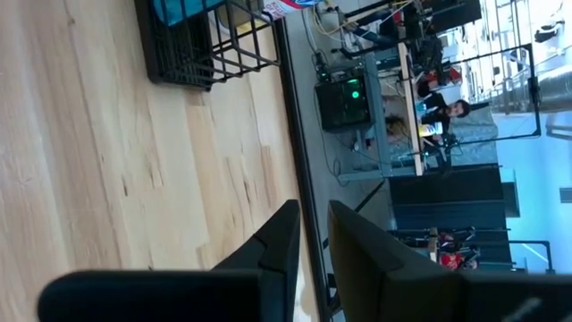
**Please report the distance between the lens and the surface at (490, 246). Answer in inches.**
160.9 inches

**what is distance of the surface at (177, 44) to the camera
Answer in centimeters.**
29.0 centimeters

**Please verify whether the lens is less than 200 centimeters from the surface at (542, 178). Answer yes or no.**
No

